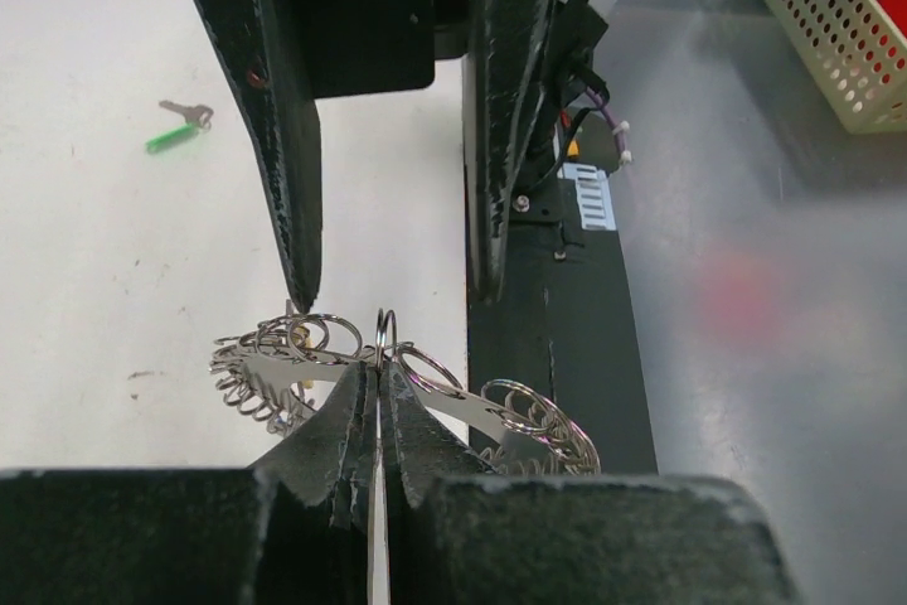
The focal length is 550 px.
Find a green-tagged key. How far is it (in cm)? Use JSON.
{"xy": [179, 135], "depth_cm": 48.2}
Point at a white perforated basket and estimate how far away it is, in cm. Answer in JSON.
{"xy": [850, 43], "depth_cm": 50.1}
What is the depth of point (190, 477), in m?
0.034
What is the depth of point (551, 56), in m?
0.377
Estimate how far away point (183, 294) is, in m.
0.413
